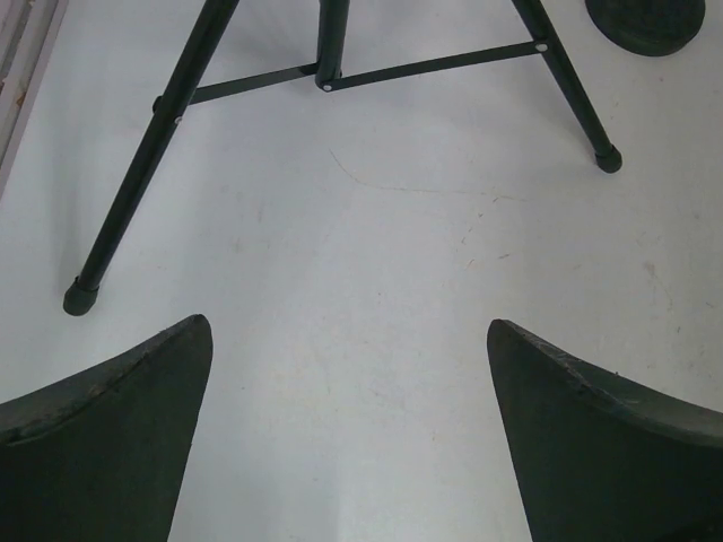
The camera's distance to the spot at (73, 215) comes out to 0.347m.
The spot at (446, 154) has a depth from the camera of 0.400m.
The straight-line distance between the spot at (319, 255) and the spot at (73, 215) is 0.181m.
The image puts the spot at (513, 120) at a depth of 0.418m.
The estimated depth of the spot at (319, 255) from the camera is 0.363m.
The distance from the spot at (513, 120) to the spot at (446, 154) is 0.071m.
Out of the spot at (559, 184) and the spot at (177, 237), closest to the camera is the spot at (177, 237).
